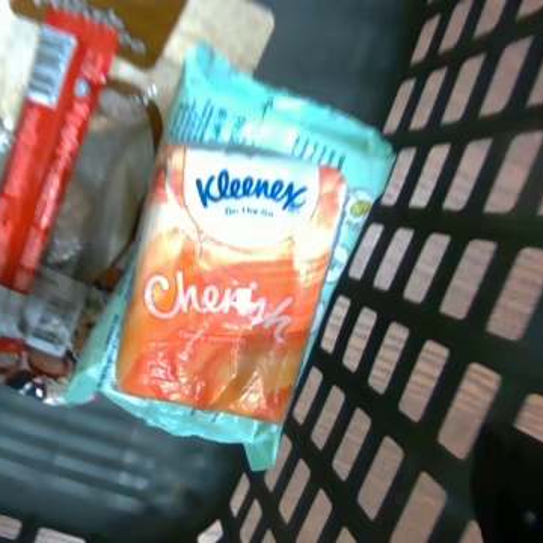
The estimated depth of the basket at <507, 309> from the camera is 5.4 inches.
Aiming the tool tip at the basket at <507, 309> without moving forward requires 3.4 inches right and 0.1 inches up.
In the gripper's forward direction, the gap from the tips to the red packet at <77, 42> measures 6.6 inches.
